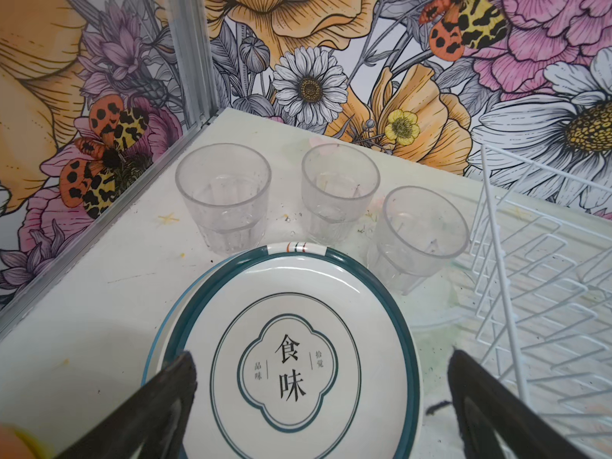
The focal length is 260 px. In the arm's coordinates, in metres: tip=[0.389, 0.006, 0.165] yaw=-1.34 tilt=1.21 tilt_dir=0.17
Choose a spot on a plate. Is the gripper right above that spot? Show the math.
Plate: at (288, 324)
Spot straight below the gripper: (294, 420)
Gap right in the picture ≈ -0.010 m
Gap up in the picture ≈ 0.064 m
Picture right, in the arm's axes = (cos(yaw), sin(yaw)) = (cos(-1.34), sin(-1.34)) = (0.229, -0.973)
Picture up, in the arm's axes = (-sin(yaw), cos(yaw)) = (0.973, 0.229)
Move = gap right × picture right + gap up × picture up = -0.010 × (0.229, -0.973) + 0.064 × (0.973, 0.229) = (0.060, 0.024) m
New position = tip + move = (0.389, 0.006) + (0.060, 0.024) = (0.449, 0.030) m
Length of the move = √(0.060² + 0.024²) = 0.065 m
Lined up (within 0.02 m)? 0.065 ≥ 0.02, so no
